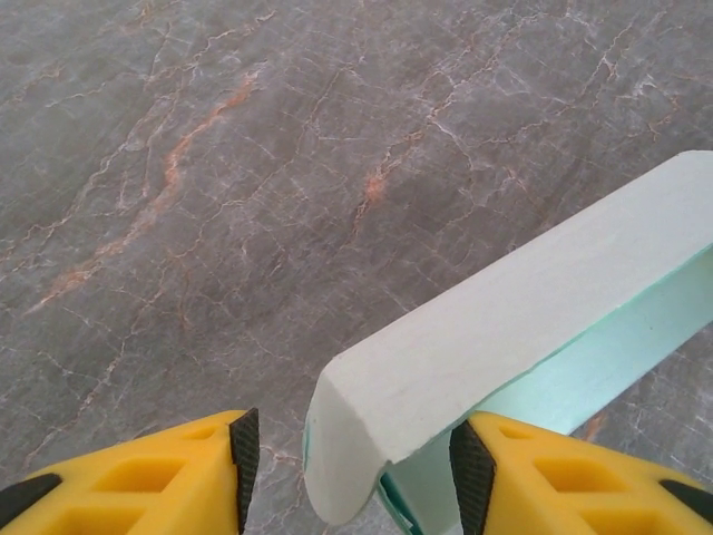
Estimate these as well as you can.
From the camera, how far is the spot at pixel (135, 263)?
0.223 meters.

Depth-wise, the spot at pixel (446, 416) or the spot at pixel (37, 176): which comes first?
The spot at pixel (446, 416).

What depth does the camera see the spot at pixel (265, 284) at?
0.226 meters.

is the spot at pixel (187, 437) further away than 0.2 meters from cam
No.

